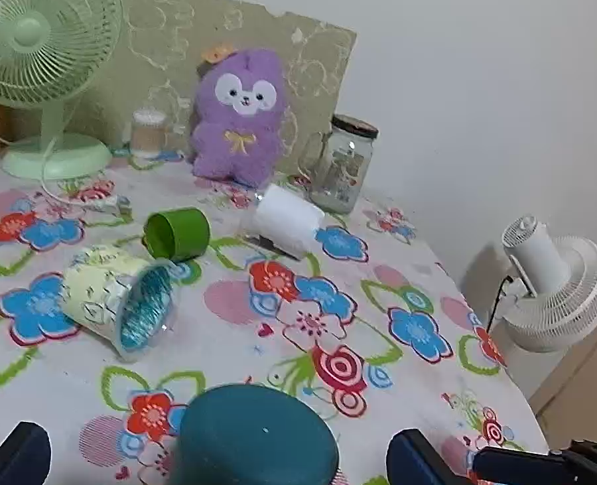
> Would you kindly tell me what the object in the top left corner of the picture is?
It is a pale green electric fan.
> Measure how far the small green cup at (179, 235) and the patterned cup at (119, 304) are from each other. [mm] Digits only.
136
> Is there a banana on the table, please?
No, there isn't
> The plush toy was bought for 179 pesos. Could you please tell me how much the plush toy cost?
The plush toy cost 179 pesos.
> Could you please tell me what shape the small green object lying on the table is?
Roughly cylindrical
